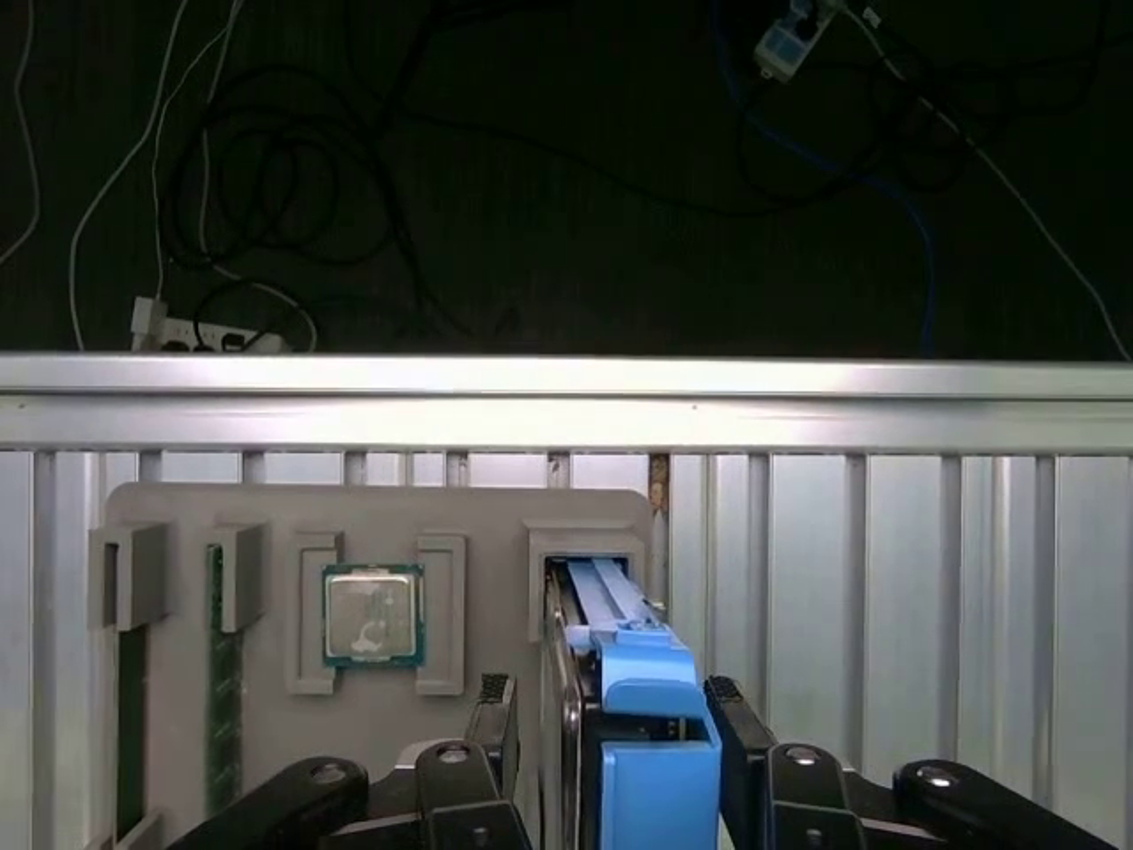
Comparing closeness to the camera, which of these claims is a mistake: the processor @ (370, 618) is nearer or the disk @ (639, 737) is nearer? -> the processor is nearer
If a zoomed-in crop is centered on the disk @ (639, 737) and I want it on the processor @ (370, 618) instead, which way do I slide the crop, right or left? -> left
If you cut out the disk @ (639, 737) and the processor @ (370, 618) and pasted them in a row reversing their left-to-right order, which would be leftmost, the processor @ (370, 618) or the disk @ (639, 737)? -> the disk
